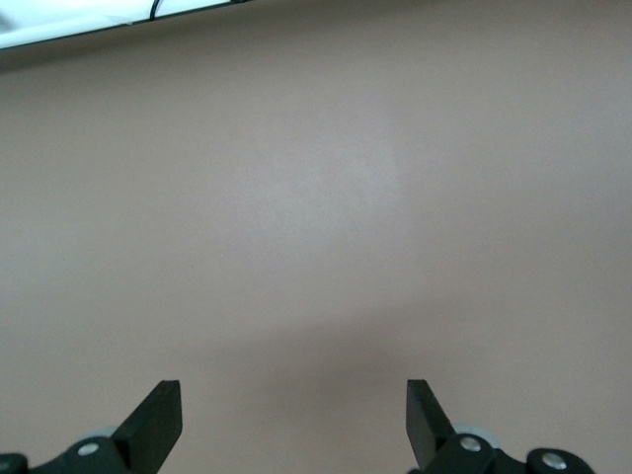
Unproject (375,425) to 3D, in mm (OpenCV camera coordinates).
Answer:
(82, 266, 550)

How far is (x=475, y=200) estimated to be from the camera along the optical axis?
1.807 ft

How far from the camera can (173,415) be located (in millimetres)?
145

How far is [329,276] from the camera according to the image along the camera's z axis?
21.77 inches

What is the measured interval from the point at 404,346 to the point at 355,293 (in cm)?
10.4

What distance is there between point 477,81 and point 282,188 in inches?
12.68

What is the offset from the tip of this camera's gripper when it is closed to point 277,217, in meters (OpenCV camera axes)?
(-0.049, -0.096, 0.390)

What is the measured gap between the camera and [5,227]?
1.837 feet

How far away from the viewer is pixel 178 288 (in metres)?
0.556

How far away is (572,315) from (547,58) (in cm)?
37.4

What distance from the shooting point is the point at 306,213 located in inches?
21.82

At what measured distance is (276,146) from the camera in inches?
21.87

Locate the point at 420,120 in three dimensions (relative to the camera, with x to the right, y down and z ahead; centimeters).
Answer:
(14.6, -17.4, 55.3)

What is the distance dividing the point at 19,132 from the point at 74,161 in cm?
9.3

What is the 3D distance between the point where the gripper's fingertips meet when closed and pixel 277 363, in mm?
408

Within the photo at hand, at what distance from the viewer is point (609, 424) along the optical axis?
0.545 metres

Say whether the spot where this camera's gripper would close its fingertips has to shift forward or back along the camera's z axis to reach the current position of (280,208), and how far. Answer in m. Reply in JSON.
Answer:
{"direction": "forward", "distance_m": 0.390}

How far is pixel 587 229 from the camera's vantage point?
54.8cm

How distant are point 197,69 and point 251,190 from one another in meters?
0.194

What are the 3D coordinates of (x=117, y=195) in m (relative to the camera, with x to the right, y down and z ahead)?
(-0.296, -0.068, 0.558)

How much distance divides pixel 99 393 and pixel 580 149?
30.93 inches

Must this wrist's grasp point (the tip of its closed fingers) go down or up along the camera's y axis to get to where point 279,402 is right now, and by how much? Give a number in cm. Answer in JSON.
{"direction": "down", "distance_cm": 17.1}
